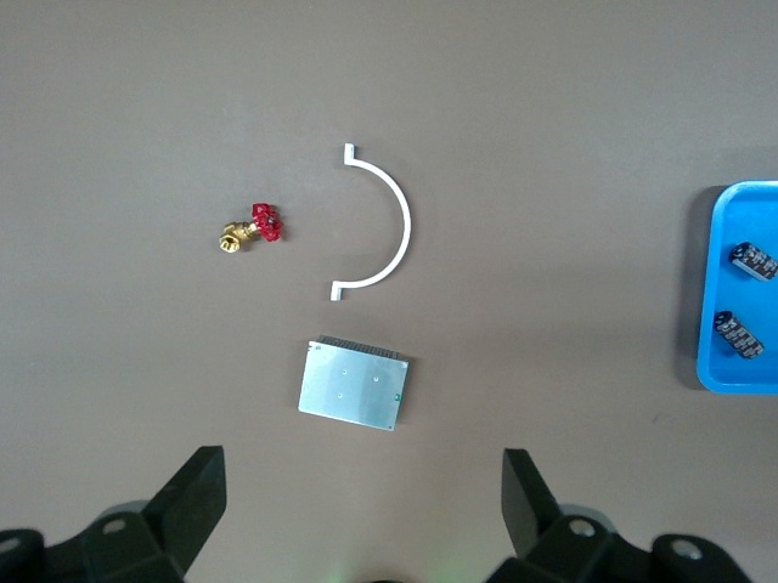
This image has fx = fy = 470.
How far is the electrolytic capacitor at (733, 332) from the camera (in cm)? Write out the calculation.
Real span ≈ 6.6 cm
Opposite edges: (716, 314), (755, 355)
Span in pixels = √((755 − 716)² + (355 − 314)²) = 57 px
Distance = focal length × real span ÷ span in pixels = 470 × 6.6 ÷ 57 = 54.4 cm
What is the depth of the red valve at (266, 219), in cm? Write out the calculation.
Real span ≈ 5.1 cm
Opposite edges: (258, 202), (276, 239)
Span in pixels = √((276 − 258)² + (239 − 202)²) = 41 px
Distance = focal length × real span ÷ span in pixels = 470 × 5.1 ÷ 41 = 58.5 cm
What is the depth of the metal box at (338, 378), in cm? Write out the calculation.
Real span ≈ 13.1 cm
Opposite edges: (304, 371), (402, 393)
Span in pixels = √((402 − 304)² + (393 − 371)²) = 100 px
Distance = focal length × real span ÷ span in pixels = 470 × 13.1 ÷ 100 = 61.6 cm
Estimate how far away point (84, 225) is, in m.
0.634
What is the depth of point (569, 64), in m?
0.565
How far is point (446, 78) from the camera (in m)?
0.576
